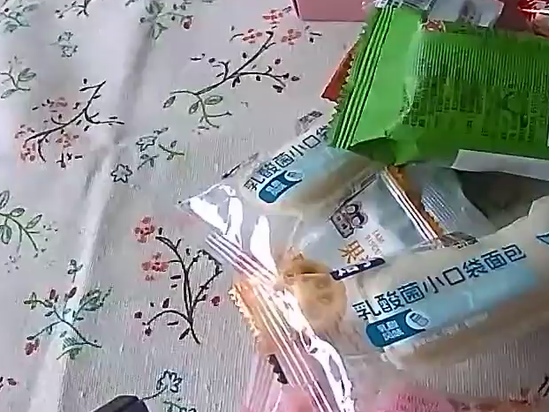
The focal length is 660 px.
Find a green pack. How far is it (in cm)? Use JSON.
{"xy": [463, 95], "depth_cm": 19.7}
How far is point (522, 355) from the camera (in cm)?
20.8
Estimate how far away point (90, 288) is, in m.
0.23
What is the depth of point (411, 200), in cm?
22.3
